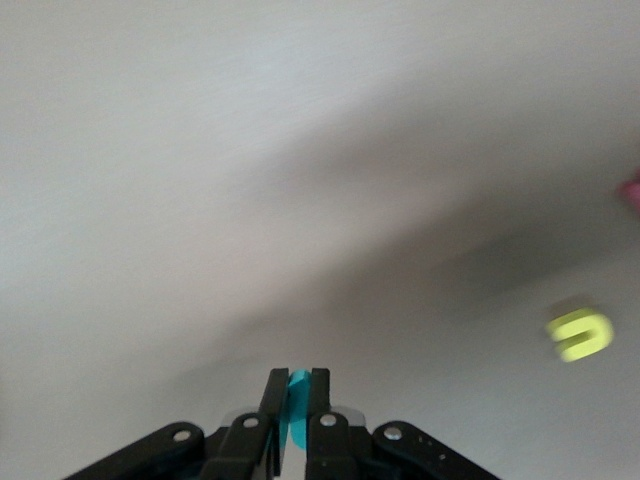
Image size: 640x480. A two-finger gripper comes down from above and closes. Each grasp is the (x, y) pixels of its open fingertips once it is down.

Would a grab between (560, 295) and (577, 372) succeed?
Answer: Yes

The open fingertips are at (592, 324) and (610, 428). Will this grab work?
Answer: No

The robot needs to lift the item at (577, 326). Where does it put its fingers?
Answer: [[536, 349], [623, 314]]

